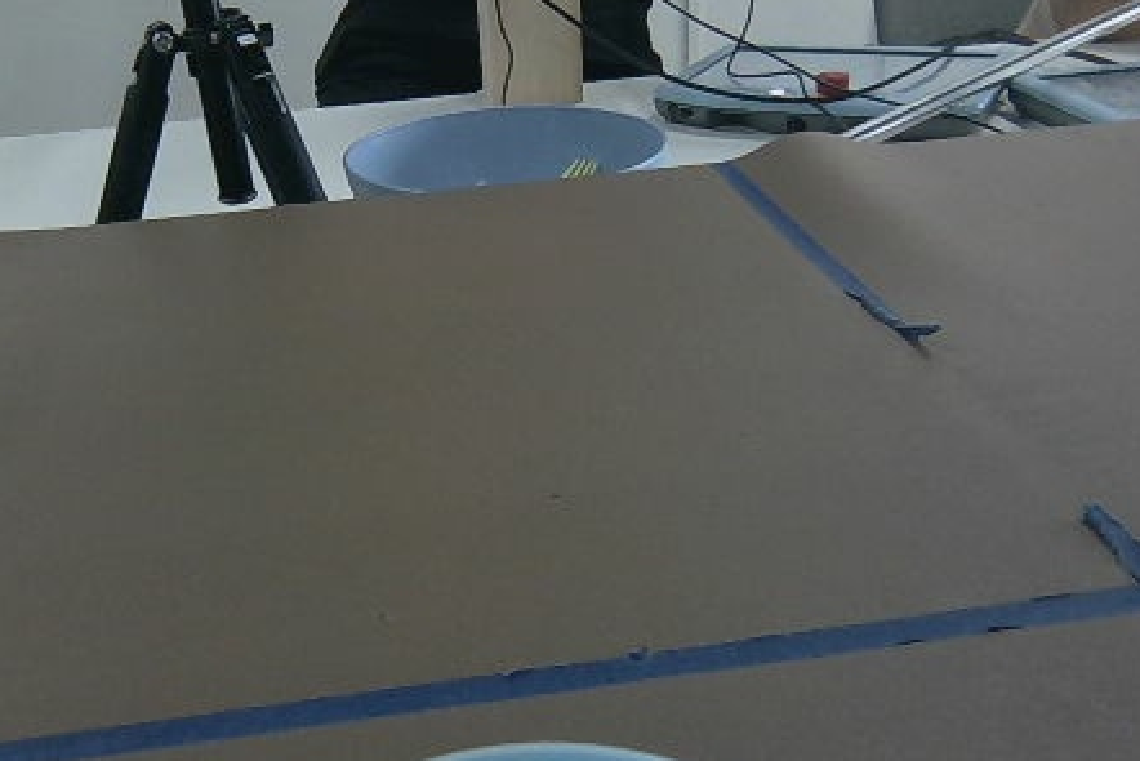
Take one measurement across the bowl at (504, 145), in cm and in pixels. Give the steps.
Real span ≈ 19.4 cm
Edges: (343, 162), (656, 129)
Span in the image = √((656 - 343)² + (162 - 129)²) = 315 px
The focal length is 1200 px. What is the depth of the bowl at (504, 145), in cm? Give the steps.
Distance from the camera = focal length · real span / span in the image = 1200 · 19.4 / 315 = 73.9 cm
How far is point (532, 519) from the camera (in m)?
0.346
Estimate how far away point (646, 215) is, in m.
0.577
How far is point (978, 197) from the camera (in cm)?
57.0
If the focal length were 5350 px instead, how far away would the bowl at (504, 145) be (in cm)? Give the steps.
Distance from the camera = focal length · real span / span in the image = 5350 · 19.4 / 315 = 329.5 cm
